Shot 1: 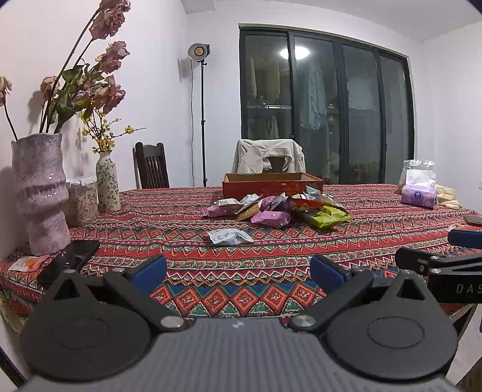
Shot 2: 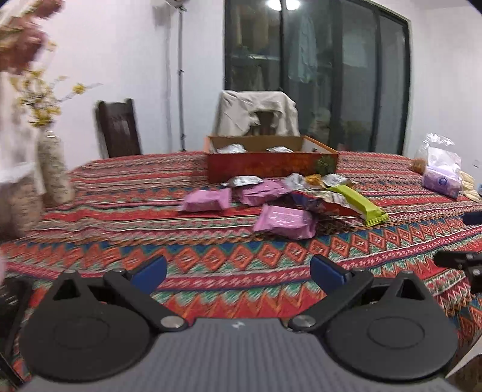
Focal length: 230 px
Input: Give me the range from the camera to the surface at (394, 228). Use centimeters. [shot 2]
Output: around 33.4 cm
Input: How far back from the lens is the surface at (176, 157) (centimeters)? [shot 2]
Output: around 71.8 cm
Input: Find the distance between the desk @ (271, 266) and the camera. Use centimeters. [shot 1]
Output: around 33.6 cm
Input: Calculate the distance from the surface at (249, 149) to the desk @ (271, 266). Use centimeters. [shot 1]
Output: around 136.4 cm
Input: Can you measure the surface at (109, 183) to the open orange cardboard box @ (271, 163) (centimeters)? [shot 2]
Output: around 41.2 cm
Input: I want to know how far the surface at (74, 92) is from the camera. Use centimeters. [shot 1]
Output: around 35.5 cm
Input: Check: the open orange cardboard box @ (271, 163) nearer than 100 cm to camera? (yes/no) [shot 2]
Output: yes
